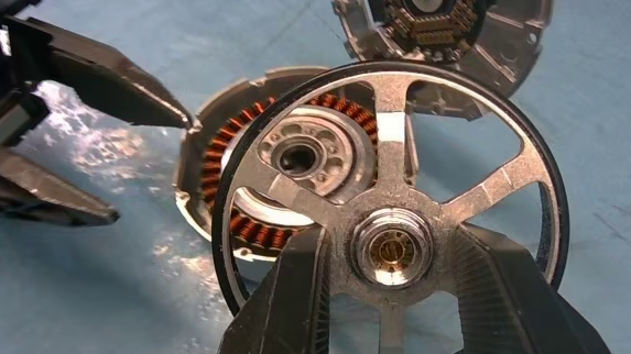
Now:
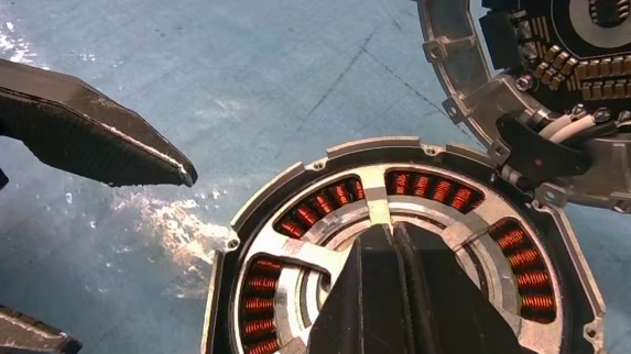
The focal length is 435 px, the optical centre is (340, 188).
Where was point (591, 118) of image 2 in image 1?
[422, 55]
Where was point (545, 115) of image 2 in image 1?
[400, 53]
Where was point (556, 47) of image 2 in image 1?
[403, 10]
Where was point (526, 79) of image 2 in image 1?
[390, 30]
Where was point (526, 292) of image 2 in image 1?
hidden
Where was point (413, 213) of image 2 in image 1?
[317, 113]
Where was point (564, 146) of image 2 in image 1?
hidden
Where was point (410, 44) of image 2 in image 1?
hidden
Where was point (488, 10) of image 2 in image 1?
out of view
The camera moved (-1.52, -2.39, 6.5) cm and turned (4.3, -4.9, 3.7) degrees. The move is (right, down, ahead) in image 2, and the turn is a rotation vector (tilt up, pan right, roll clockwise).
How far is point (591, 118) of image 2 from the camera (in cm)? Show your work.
In image 1: (422, 55)
Lens distortion: small
Without the rotation = (422, 55) rotated by (-4.3, 4.9, -3.7) degrees = (451, 82)
Disparity in x = 451 - 591 = -140 px
Pixels from centre = 451 - 340 = 111 px
Depth = (focal length * move right - pixels from centre * move ahead) / disparity = (435 * (-1.52) - 111 * 6.5) / (-140) = (-661.2 - 721.5) / (-140) = -1382.7 / (-140) = 9.9 cm
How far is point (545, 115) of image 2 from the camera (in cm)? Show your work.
In image 1: (400, 53)
Lens distortion: small
Without the rotation = (400, 53) rotated by (-4.3, 4.9, -3.7) degrees = (429, 82)
Disparity in x = 429 - 545 = -116 px
Pixels from centre = 429 - 340 = 89 px
Depth = (focal length * move right - pixels from centre * move ahead) / disparity = (435 * (-1.52) - 89 * 6.5) / (-116) = (-661.2 - 578.5) / (-116) = -1239.7 / (-116) = 10.7 cm
